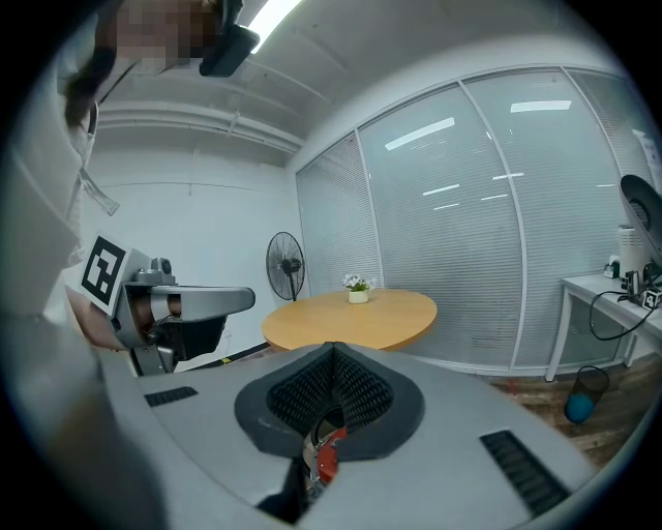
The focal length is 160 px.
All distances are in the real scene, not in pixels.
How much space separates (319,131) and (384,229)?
1.595 meters

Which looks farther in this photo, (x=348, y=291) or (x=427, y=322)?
(x=348, y=291)

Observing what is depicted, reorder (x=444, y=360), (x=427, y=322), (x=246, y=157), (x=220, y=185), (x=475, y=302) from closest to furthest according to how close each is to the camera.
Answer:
(x=427, y=322)
(x=475, y=302)
(x=444, y=360)
(x=220, y=185)
(x=246, y=157)

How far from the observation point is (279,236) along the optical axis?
5.785ft

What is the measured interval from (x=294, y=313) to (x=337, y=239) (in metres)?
0.989

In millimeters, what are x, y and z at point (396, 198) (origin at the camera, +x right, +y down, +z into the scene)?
(525, -562, 1189)

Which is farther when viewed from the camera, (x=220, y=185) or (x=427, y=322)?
(x=220, y=185)

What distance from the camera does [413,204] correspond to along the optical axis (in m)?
1.106

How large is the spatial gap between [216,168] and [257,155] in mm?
655

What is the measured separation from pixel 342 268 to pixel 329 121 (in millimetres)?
1838

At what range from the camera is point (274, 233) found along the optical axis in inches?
79.57

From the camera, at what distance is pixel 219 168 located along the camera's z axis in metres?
1.541

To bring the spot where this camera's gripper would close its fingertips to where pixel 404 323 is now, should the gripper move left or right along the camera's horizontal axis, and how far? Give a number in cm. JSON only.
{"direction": "right", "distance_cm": 29.4}

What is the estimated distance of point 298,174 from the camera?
202.3 centimetres

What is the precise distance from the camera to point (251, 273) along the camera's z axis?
5.862ft

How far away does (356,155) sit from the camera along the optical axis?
138.0 cm

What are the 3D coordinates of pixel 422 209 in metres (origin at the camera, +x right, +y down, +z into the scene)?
(0.682, -0.430, 1.065)

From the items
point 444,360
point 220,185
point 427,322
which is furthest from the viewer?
point 220,185

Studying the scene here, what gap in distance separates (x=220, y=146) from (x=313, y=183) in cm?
143.5

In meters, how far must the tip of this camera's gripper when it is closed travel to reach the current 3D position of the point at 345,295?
1.143

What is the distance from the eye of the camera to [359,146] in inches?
52.46

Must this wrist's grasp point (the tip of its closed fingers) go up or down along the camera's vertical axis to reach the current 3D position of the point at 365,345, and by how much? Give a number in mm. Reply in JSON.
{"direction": "down", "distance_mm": 206}

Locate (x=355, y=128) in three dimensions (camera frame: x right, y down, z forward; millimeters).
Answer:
(226, -1431, 1315)

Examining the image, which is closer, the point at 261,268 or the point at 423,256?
the point at 423,256

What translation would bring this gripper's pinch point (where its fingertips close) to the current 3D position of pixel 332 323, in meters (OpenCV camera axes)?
(0.002, 0.214, 0.586)

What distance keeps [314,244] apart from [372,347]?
1614 millimetres

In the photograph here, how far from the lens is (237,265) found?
5.510 feet
